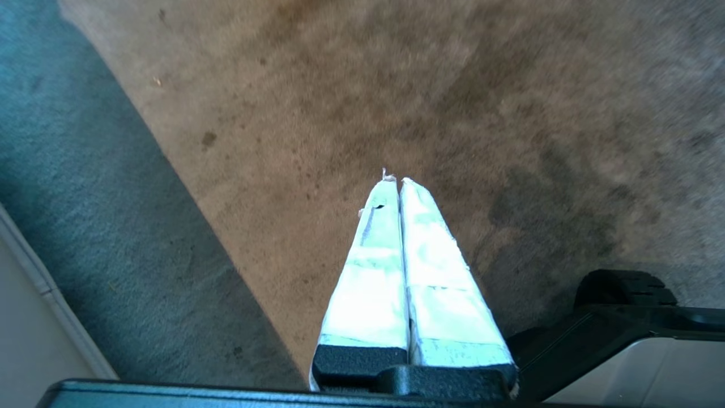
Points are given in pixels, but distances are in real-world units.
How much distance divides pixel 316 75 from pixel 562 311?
0.509 meters

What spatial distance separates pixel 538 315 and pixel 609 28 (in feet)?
1.399

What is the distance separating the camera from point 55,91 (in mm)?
539

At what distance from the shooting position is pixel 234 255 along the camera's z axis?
556 millimetres

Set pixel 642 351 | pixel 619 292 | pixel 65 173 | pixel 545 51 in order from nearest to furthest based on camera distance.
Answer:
1. pixel 642 351
2. pixel 619 292
3. pixel 545 51
4. pixel 65 173

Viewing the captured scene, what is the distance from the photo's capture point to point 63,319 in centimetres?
41.0

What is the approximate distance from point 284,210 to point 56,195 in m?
0.352

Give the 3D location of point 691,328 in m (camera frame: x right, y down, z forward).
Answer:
(0.282, 0.102, 0.312)

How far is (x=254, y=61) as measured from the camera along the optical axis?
526mm

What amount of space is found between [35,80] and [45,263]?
278 mm

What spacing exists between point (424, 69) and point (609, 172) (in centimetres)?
30.9

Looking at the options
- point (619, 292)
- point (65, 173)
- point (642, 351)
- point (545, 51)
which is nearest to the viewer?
point (642, 351)

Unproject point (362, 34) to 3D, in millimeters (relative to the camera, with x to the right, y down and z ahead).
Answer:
(-1, -249, 518)

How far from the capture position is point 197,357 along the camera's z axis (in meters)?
0.573

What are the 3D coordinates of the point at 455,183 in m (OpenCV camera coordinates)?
(0.136, -0.039, 0.536)

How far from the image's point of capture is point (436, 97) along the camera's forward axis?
20.63 inches

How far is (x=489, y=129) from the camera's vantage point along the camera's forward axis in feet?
1.727

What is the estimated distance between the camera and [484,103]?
52.3cm

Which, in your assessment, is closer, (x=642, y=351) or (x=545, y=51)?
(x=642, y=351)

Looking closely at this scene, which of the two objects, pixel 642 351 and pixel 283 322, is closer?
pixel 642 351

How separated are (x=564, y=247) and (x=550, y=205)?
6.7cm

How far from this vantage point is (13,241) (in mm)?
407

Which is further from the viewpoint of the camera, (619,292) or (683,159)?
(683,159)
